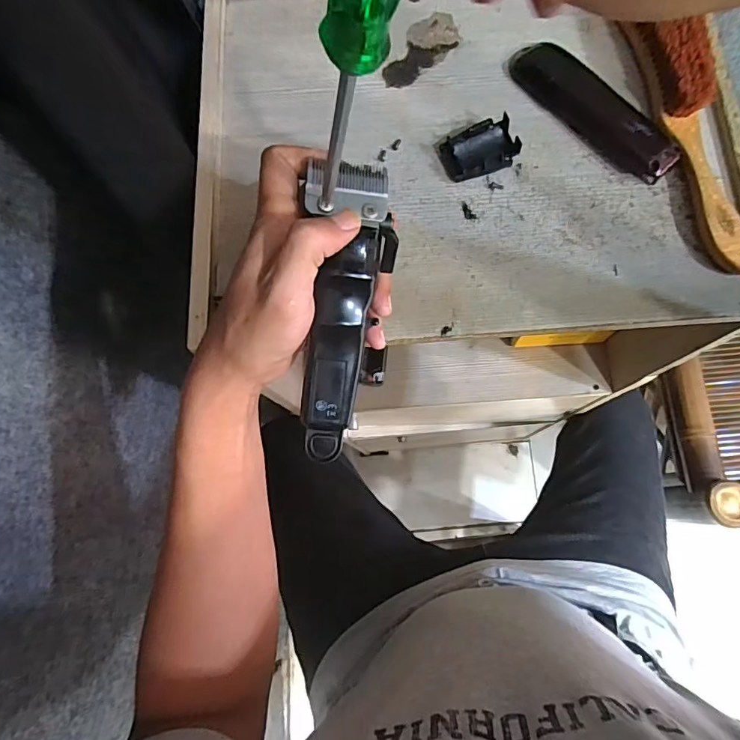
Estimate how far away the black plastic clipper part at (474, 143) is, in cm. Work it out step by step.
Opposite edges: (443, 167), (518, 136)
True size: about 5.9 cm
Size in pixels = sqrt((518 - 443)^2 + (167 - 136)^2) = 81 px
Focal length: about 490 px
Depth = focal length * true size / size in pixels = 490 * 5.9 / 81 = 35.7 cm
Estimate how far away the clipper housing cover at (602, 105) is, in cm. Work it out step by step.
Opposite edges: (520, 50), (667, 173)
True size: about 14.4 cm
Size in pixels = sqrt((667 - 520)^2 + (173 - 50)^2) = 192 px
Depth = focal length * true size / size in pixels = 490 * 14.4 / 192 = 36.8 cm
